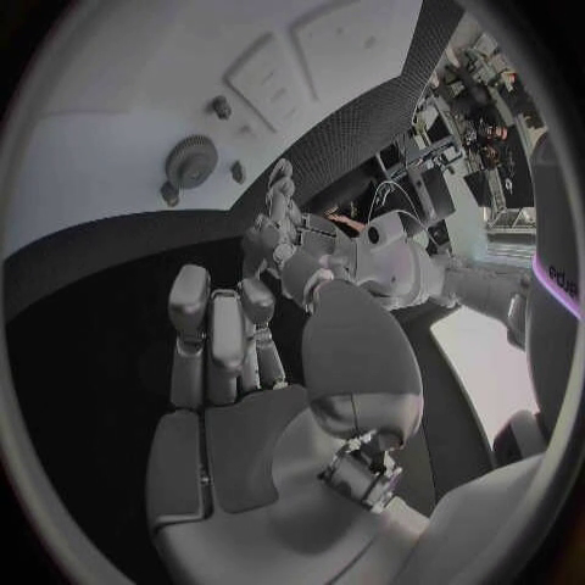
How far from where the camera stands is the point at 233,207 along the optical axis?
342 millimetres

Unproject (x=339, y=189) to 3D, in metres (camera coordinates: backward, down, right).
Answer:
(-1.255, -0.688, 0.439)

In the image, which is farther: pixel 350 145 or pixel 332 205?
pixel 332 205

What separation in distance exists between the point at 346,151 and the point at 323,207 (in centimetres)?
101.3

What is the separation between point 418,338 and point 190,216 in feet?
8.532

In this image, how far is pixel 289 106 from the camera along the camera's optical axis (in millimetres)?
156

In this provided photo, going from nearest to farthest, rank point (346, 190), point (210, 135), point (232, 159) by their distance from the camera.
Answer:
point (210, 135), point (232, 159), point (346, 190)

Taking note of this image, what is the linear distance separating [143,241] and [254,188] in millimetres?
233

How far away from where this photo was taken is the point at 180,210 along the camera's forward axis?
22.5cm

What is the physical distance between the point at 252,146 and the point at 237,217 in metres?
0.223

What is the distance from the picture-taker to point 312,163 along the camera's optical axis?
36.3 centimetres

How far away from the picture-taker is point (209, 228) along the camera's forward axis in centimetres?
35.7

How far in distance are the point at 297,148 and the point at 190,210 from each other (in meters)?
0.217

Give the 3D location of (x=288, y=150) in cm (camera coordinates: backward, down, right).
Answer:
(-25.9, -20.5, 0.1)

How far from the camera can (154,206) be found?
168 mm

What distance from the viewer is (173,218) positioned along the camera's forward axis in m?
0.229

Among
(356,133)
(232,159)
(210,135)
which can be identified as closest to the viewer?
(210,135)

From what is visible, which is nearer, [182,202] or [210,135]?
[210,135]

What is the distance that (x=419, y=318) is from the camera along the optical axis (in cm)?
195.3

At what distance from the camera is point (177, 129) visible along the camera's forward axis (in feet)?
0.348

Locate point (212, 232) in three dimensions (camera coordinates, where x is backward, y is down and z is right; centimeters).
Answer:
(-38.8, -12.1, -19.3)

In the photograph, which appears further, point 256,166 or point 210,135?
point 256,166

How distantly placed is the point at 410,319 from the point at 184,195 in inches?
109.59
